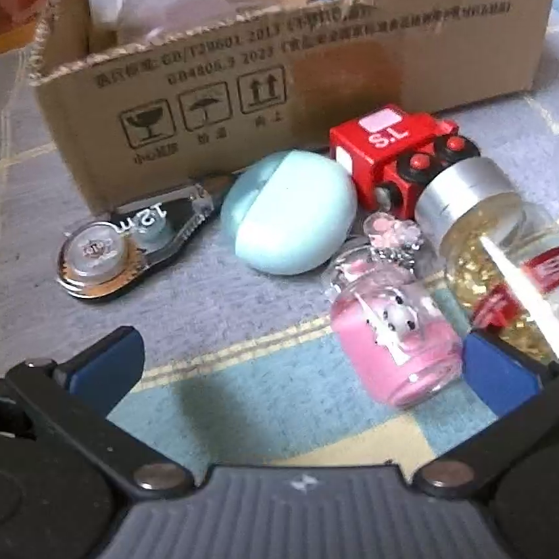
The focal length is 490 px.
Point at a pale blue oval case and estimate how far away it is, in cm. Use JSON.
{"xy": [290, 215], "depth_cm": 18.4}
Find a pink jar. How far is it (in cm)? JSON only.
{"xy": [395, 340], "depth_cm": 14.5}
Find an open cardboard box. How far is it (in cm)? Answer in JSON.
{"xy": [290, 37], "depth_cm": 18.4}
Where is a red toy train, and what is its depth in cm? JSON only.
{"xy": [395, 162], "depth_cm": 19.6}
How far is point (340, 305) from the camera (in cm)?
16.1
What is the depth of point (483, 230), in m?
0.158
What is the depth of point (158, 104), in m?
0.182
